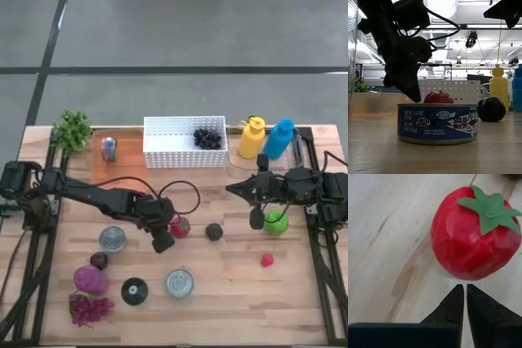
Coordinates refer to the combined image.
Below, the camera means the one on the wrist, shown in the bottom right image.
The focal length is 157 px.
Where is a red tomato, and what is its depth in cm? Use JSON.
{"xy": [474, 234], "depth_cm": 8.8}
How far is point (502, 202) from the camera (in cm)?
9.6
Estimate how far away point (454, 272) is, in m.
0.104
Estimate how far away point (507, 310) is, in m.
0.068
